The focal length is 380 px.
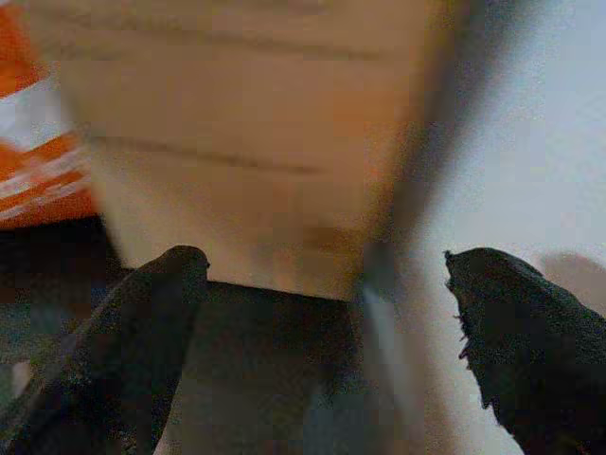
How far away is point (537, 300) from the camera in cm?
7.0

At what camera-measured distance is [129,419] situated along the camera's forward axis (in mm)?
61

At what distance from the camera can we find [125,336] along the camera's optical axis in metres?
0.062

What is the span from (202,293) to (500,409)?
0.228 feet

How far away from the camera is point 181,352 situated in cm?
8.0

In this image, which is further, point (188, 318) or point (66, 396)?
point (188, 318)

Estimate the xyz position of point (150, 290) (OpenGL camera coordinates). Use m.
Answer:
(-0.028, -0.013, -0.071)

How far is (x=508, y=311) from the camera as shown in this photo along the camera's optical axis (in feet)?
0.244

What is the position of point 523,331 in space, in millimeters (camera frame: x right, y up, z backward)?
(40, -20, -70)

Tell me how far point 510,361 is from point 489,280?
0.68 inches

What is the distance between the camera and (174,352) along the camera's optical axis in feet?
0.251

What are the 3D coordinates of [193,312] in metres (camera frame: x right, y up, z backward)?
(-0.025, -0.020, -0.087)

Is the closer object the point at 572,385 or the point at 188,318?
the point at 572,385

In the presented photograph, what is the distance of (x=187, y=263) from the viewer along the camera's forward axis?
0.277 ft

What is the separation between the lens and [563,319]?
65mm

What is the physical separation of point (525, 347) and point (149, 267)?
0.074 m

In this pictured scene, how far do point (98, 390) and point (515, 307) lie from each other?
7.3cm

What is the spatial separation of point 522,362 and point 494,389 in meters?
0.011

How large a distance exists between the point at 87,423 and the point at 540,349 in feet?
0.239

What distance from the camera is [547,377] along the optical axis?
2.49 inches
